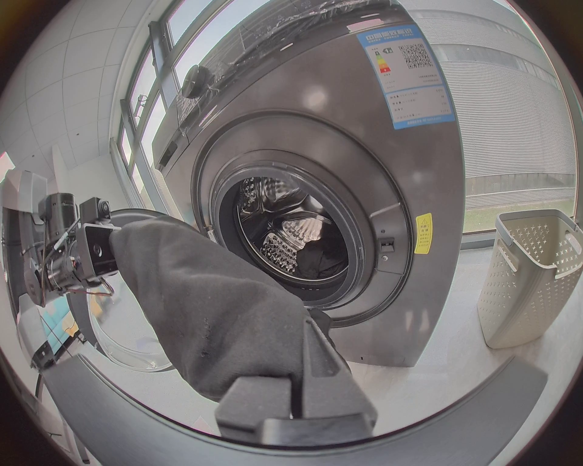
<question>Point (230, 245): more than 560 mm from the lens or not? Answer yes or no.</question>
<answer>no</answer>
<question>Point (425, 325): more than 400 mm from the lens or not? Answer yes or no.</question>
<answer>no</answer>
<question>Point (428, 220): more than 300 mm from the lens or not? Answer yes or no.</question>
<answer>no</answer>
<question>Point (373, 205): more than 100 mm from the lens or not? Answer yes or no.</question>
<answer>yes</answer>
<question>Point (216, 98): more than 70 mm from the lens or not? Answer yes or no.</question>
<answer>yes</answer>
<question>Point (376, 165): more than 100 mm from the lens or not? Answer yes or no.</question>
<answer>yes</answer>
